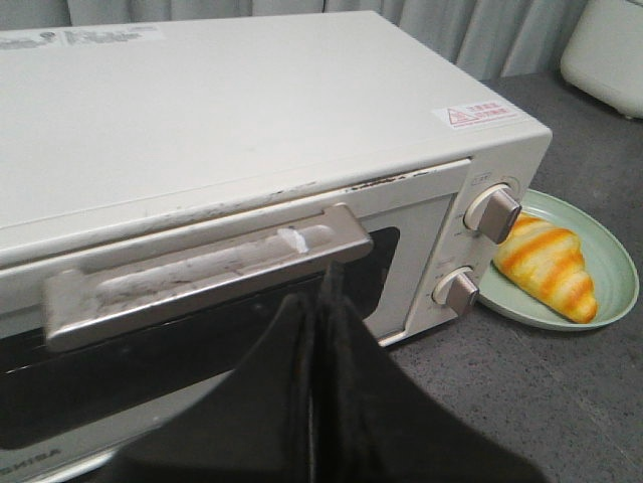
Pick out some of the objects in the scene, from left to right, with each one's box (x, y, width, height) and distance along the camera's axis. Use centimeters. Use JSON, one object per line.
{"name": "white appliance", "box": [0, 12, 551, 471], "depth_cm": 21.2}
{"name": "green plate", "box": [479, 190, 160, 141], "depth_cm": 49.2}
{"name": "bread", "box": [493, 213, 105, 110], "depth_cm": 44.9}
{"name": "white appliance", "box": [561, 0, 82, 118], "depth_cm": 77.4}

